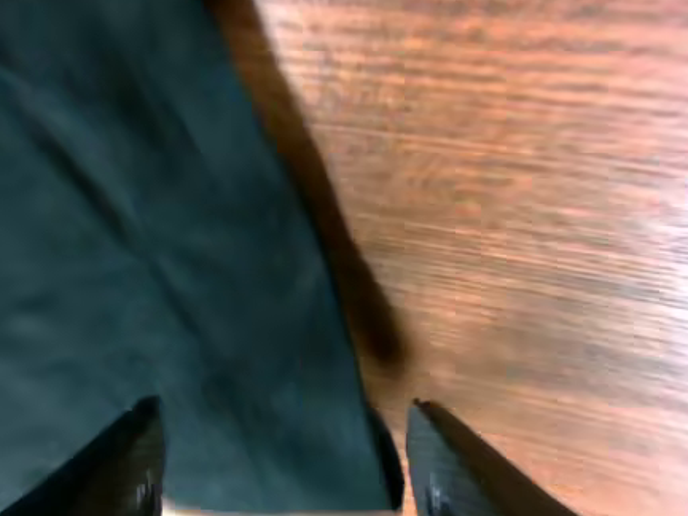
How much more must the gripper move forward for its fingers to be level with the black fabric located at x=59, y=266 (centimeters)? Roughly 1.9cm.
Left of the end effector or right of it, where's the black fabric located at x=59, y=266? Left.
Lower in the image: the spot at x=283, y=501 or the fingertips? The spot at x=283, y=501.
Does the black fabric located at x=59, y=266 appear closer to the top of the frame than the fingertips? Yes.
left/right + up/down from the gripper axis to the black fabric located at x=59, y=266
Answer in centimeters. 4.8cm to the left, then 2.2cm up.
